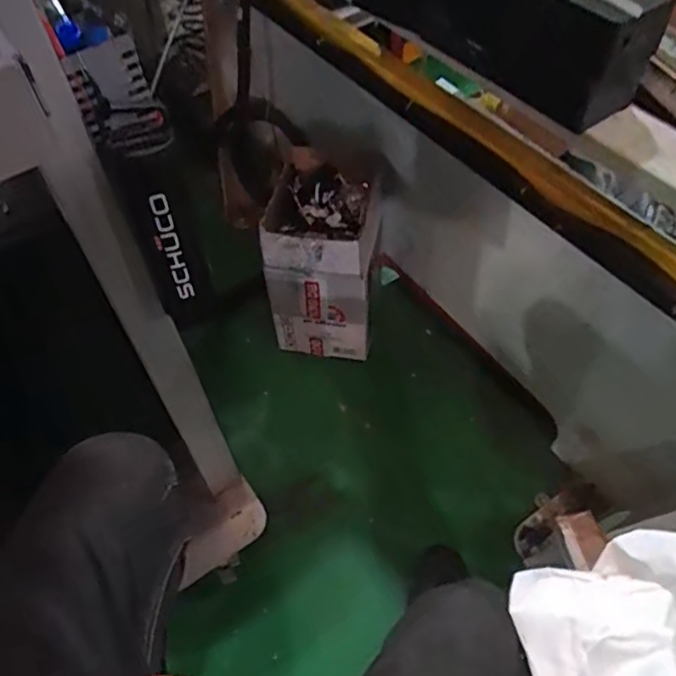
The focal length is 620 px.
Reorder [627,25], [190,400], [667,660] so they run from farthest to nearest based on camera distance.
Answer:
[190,400], [627,25], [667,660]

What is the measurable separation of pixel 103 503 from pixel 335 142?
95.1cm

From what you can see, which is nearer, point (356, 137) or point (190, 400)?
point (190, 400)

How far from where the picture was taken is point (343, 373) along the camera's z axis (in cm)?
150.3

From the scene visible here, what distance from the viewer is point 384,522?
1298 mm

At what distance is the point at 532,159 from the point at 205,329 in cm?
85.6

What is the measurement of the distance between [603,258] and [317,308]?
0.679 meters

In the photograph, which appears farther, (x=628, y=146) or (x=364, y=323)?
(x=364, y=323)

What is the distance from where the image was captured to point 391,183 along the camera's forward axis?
1.316 metres

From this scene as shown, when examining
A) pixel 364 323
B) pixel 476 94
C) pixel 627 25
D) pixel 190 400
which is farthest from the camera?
pixel 364 323

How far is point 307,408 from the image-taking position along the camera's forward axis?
1435mm

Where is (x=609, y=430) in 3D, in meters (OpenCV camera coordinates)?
(0.540, 0.185, 1.241)

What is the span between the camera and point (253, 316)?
151.9 cm

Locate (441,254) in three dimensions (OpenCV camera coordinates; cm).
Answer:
(22.0, -17.8, 133.1)

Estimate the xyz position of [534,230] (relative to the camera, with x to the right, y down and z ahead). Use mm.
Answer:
(349, -191, 1108)

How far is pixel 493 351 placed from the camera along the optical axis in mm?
1321

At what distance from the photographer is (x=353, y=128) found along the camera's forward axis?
1.325m

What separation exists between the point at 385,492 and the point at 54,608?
829 millimetres

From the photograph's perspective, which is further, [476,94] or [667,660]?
[476,94]

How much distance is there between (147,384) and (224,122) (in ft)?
3.119

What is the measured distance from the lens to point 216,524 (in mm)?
1103

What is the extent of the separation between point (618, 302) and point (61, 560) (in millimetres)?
962

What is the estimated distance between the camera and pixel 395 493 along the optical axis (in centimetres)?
133.2
